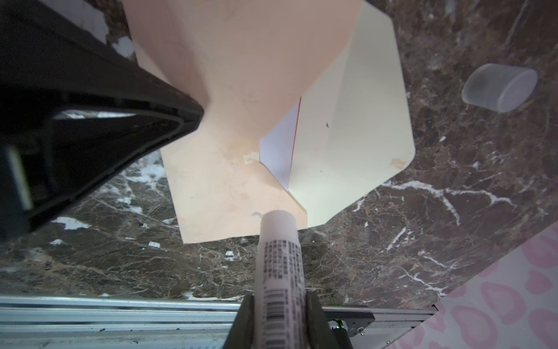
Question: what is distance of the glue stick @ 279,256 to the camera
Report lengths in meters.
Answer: Approx. 0.096 meters

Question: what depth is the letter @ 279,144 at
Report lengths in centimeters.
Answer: Approx. 13.6 centimeters

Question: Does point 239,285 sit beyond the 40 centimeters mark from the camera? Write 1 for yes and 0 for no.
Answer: 0

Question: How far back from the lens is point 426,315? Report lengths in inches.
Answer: Approx. 17.6 inches

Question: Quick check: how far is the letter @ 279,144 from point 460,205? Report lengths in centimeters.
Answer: Approx. 23.6 centimeters

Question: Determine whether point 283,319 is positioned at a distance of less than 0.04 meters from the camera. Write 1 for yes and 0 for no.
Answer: 0

